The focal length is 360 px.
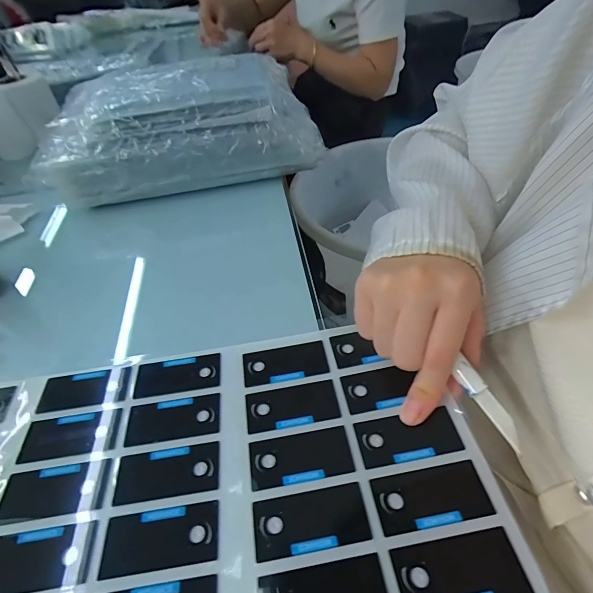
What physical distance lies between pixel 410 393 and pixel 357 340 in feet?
0.185

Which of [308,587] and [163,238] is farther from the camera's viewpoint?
[163,238]

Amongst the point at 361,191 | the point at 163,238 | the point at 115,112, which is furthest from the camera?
the point at 361,191

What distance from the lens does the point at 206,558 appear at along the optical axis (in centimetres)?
18.1

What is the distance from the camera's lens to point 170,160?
38.6 cm

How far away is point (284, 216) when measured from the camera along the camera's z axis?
478 millimetres

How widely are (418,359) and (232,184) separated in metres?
0.311

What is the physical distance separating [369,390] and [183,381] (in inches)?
5.04

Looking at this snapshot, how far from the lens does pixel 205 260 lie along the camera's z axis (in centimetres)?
49.8

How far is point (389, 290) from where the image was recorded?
22.0 cm

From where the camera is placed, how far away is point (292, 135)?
40.5 centimetres

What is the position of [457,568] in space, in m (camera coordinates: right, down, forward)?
(0.077, 0.130, 0.172)

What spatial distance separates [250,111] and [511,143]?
0.251 meters

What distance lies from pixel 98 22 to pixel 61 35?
6.82 inches

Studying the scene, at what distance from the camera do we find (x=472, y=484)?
196 millimetres

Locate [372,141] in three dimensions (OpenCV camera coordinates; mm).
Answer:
(210, -430, 999)

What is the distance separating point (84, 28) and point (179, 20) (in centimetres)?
31.5

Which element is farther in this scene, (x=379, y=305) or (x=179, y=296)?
(x=179, y=296)

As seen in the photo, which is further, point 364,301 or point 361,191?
point 361,191

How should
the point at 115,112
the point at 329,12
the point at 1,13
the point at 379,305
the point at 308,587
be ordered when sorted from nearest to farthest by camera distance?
the point at 308,587
the point at 379,305
the point at 115,112
the point at 329,12
the point at 1,13

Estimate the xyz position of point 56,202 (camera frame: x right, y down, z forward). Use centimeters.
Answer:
(-26.4, -10.3, 39.7)

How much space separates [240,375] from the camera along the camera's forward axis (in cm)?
25.3

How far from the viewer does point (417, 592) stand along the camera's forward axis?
0.549 ft
